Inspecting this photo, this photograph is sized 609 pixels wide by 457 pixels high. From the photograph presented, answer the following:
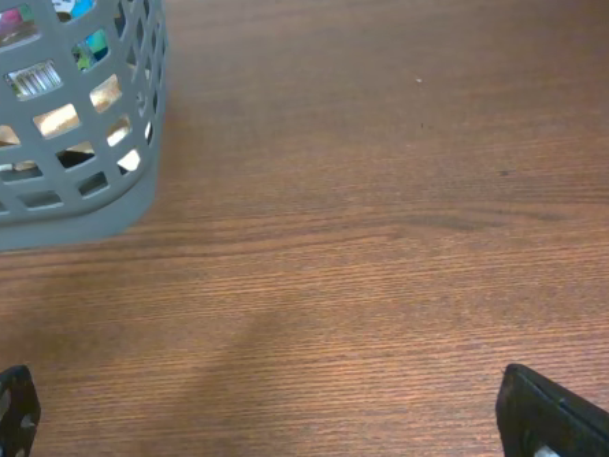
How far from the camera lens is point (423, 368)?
0.219 m

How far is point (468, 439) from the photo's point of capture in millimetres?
198

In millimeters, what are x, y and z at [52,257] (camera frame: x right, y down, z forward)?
(-161, 19, 271)

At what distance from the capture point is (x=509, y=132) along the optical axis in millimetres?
328

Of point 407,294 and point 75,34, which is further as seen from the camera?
point 407,294

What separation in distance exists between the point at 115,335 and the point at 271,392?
92mm

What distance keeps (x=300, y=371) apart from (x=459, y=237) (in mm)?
124

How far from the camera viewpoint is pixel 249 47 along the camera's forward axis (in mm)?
427

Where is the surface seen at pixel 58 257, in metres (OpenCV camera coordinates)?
(-0.157, 0.019, 0.271)

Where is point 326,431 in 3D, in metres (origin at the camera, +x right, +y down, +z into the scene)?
(0.010, 0.092, 0.202)

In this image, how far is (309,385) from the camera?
0.216m

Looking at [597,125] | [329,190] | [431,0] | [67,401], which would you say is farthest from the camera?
[431,0]

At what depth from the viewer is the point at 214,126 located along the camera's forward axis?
13.76 inches

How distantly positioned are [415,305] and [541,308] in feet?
0.208

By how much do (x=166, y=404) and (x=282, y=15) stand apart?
40.3 cm

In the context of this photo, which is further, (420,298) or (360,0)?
(360,0)

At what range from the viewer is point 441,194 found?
0.957ft

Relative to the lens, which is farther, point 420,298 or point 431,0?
point 431,0

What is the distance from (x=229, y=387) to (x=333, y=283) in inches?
3.13

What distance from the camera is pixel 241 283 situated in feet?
0.834

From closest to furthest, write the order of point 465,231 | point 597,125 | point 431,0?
1. point 465,231
2. point 597,125
3. point 431,0

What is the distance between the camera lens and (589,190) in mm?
289
